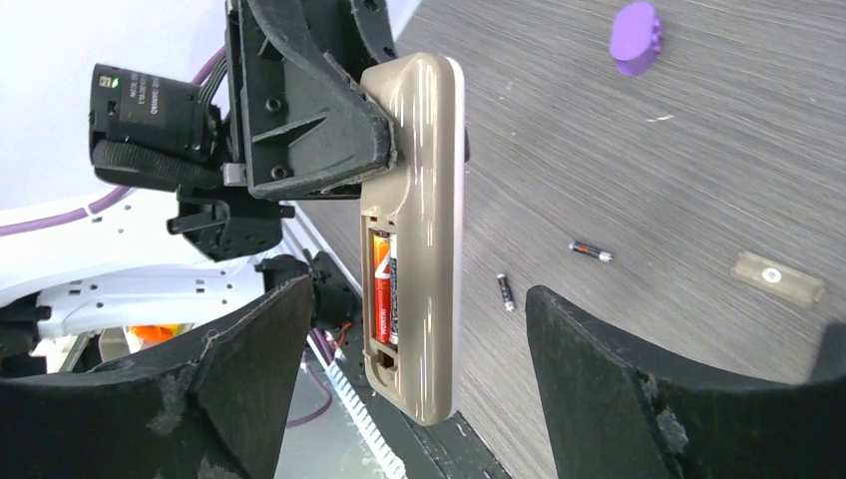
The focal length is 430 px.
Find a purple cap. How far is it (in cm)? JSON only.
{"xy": [635, 24], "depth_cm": 42.7}
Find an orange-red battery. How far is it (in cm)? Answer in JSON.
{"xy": [381, 291], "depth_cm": 16.3}
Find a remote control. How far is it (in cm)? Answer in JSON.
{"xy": [424, 201], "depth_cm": 13.9}
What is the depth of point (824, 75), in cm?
35.7
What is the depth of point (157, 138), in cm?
23.7
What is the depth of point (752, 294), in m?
0.353
